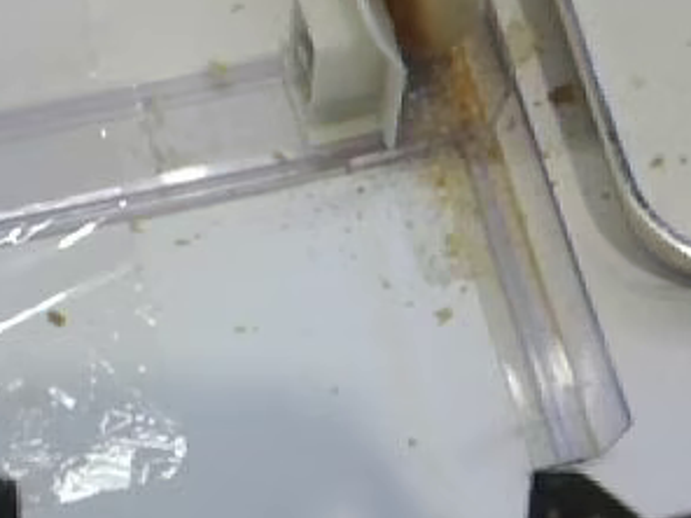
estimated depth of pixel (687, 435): 27 cm
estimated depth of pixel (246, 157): 29 cm
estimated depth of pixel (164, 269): 28 cm
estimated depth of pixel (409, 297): 28 cm
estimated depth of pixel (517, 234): 29 cm
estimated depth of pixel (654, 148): 29 cm
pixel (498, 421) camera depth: 27 cm
